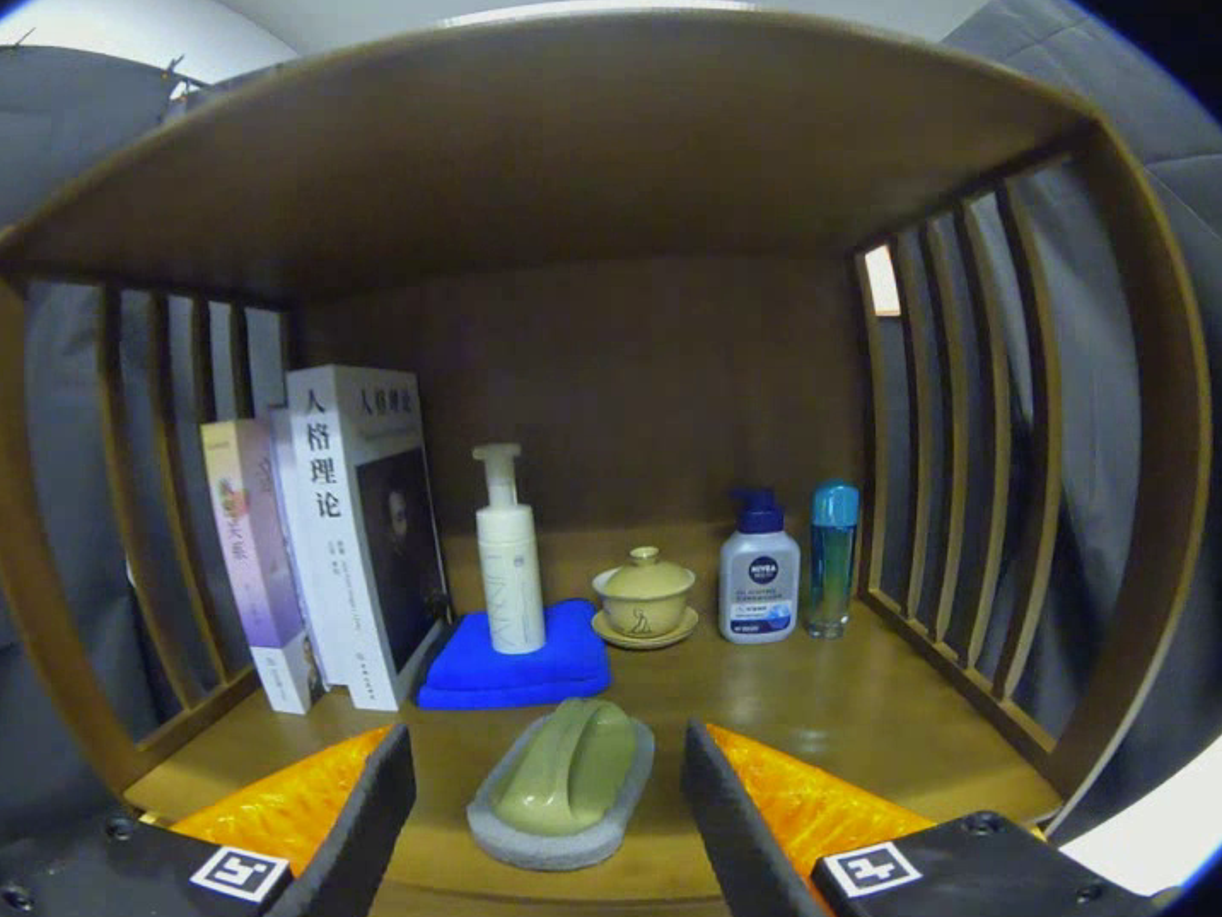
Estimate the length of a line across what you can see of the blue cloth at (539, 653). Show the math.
Physical size: about 12.5 cm
Edges: (430, 669), (604, 645)
Size in pixels = sqrt((604 - 430)^2 + (669 - 645)^2) = 176 px
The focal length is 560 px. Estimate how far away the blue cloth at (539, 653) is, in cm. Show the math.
Distance = focal length * physical size / size in pixels = 560 * 12.5 / 176 = 39.8 cm
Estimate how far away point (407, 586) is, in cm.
40.4
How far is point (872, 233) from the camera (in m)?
0.34
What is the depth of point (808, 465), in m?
0.46
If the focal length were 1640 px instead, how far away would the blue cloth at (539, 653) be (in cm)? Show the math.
Distance = focal length * physical size / size in pixels = 1640 * 12.5 / 176 = 116.5 cm
